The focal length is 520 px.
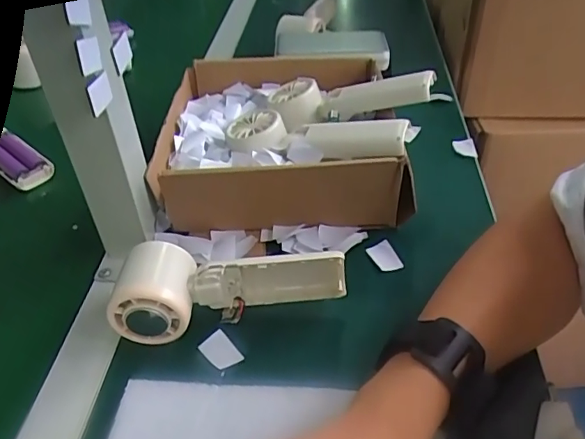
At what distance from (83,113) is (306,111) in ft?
0.725

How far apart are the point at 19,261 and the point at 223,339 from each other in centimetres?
46.1

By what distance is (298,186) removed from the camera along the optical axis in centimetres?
41.9

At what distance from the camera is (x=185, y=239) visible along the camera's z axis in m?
0.444

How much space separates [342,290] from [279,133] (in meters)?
0.162

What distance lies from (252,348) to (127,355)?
87 millimetres

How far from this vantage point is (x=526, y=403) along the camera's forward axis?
0.983 ft

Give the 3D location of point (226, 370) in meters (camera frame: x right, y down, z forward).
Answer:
(-0.045, 0.104, 0.356)

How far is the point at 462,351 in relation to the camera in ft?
0.939

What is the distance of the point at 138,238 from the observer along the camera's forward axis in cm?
42.8

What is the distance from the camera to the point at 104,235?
0.425 metres

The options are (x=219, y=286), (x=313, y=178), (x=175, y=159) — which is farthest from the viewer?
(x=175, y=159)

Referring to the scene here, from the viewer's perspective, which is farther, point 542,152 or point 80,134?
point 542,152

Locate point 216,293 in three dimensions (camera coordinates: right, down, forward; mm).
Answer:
(-54, 53, 368)

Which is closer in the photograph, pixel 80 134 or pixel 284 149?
pixel 80 134

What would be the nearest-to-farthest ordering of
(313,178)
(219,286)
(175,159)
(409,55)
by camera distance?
(219,286), (313,178), (175,159), (409,55)

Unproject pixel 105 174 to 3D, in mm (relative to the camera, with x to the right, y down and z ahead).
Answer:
(-140, -34, 388)

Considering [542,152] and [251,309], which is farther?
[542,152]

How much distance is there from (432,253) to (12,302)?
0.583 meters

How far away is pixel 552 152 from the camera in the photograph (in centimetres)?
76.7

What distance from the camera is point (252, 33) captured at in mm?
750

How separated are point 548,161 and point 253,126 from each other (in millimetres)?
527

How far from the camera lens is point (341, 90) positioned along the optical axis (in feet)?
1.650
